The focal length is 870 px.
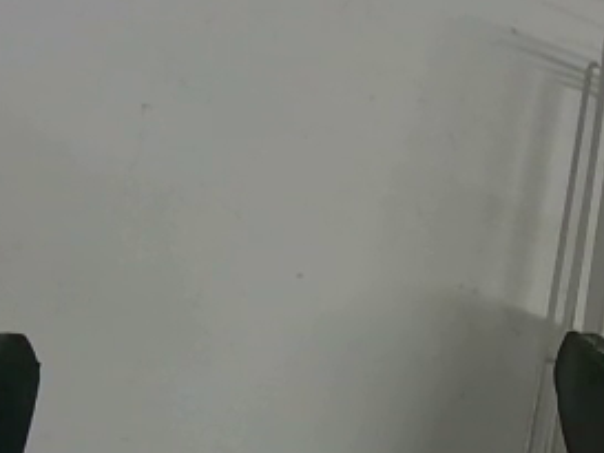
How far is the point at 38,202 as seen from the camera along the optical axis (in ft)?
1.407

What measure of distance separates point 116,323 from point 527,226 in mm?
227

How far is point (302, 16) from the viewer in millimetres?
507

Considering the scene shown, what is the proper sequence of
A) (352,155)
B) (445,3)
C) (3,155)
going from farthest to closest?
(445,3) > (352,155) > (3,155)

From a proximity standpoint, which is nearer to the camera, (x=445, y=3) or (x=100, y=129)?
(x=100, y=129)

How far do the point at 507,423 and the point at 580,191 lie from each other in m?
0.148

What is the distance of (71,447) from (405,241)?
0.642 ft

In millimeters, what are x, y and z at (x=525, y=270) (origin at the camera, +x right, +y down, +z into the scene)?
(120, 24, 461)

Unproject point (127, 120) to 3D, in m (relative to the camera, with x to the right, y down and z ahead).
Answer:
(-0.092, -0.056, 0.457)

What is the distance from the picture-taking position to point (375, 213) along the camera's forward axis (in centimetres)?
45.9

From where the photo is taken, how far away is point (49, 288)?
411 mm

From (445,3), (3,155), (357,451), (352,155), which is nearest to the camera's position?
(357,451)

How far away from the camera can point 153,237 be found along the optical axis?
0.431 meters

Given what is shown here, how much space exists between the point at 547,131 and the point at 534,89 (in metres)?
0.029

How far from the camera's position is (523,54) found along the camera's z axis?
526mm

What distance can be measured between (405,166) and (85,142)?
17.1 centimetres

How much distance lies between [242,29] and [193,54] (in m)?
0.033

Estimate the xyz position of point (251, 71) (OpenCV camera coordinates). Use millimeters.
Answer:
(-28, -86, 483)

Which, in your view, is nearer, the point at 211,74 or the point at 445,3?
the point at 211,74

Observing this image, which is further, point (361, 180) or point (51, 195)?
point (361, 180)

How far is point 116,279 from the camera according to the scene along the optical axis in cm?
41.8

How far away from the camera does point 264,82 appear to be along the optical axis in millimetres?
482

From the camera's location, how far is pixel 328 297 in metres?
0.434
